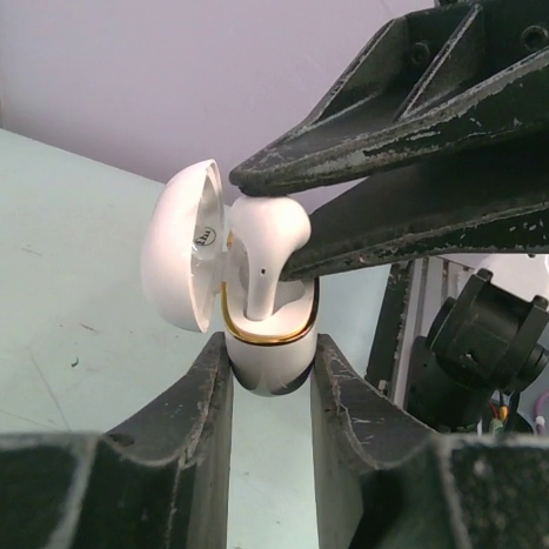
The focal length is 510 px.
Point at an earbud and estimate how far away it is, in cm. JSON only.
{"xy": [269, 220], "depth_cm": 10.1}
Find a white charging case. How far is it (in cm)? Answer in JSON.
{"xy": [193, 267], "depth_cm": 10.7}
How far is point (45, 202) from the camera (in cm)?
64.8
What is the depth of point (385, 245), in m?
0.108
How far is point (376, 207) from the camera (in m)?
0.112
